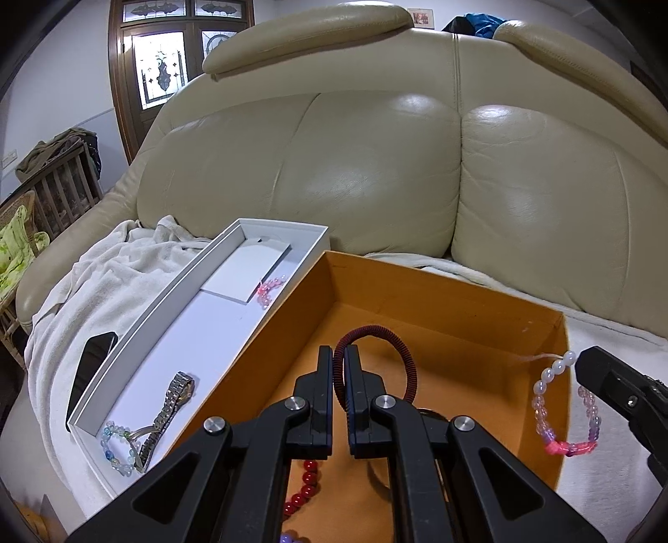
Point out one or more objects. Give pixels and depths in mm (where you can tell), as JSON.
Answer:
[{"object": "pale bead bracelet", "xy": [115, 447]}, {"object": "red bead bracelet", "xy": [308, 486]}, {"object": "orange box", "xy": [451, 301], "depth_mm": 182}, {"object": "black phone", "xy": [90, 372]}, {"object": "dark red corded bracelet", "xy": [390, 343]}, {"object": "white tray", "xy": [175, 309], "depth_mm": 254}]

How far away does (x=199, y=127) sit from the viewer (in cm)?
42.4

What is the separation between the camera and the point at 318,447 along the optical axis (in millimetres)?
66

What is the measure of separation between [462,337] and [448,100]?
38.9cm

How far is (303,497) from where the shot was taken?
122mm

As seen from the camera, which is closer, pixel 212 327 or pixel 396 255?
pixel 212 327

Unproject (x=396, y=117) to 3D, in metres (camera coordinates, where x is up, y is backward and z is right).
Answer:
(0.238, -0.298, 0.089)

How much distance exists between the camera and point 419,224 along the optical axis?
0.302 m

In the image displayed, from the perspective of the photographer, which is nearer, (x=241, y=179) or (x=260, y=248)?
(x=260, y=248)

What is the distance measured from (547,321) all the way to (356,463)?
171mm

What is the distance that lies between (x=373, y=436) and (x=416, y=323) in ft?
0.526

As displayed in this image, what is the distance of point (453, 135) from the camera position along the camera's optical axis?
28.3 cm

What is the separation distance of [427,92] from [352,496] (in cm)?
52.8

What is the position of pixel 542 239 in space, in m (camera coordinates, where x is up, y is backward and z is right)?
(0.056, -0.225, 0.246)

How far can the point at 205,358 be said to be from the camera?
8.49 inches

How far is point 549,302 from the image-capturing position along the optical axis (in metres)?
0.229

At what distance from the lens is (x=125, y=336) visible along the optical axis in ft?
0.640

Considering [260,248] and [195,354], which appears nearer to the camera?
[195,354]
